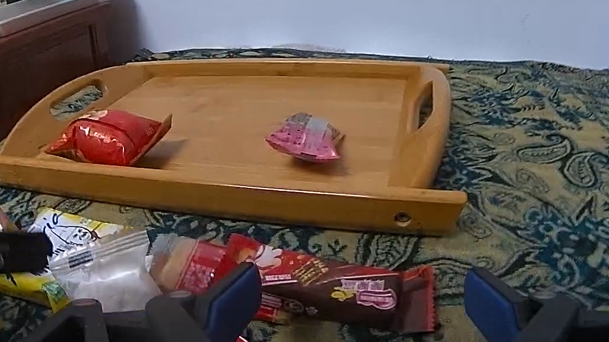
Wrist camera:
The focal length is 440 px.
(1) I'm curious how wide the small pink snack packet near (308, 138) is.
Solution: 37 mm
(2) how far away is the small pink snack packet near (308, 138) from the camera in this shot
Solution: 266 mm
